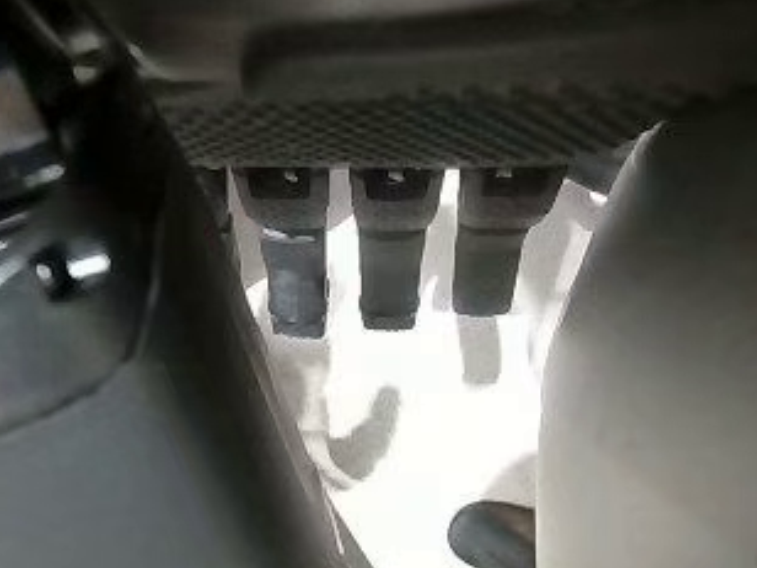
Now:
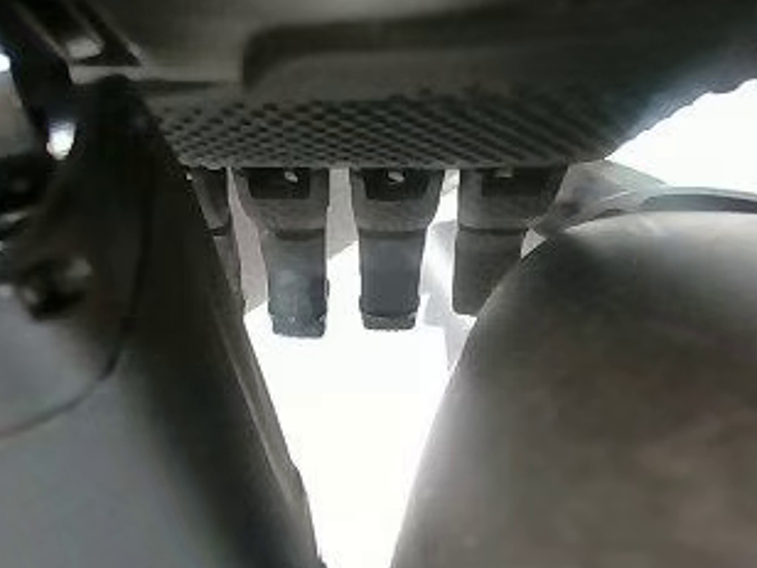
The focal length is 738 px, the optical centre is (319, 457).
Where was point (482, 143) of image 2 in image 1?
on the gripper
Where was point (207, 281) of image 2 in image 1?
on the gripper
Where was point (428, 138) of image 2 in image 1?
on the gripper
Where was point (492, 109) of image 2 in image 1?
on the gripper
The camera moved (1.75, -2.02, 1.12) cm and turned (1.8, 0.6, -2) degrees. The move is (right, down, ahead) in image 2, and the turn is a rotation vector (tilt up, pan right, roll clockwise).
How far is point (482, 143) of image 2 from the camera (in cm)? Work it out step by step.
In image 1: it moves with the camera, so can't triangulate
Depth: about 8.0 cm
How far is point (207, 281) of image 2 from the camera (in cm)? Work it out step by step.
In image 1: it moves with the camera, so can't triangulate
Depth: about 6.1 cm
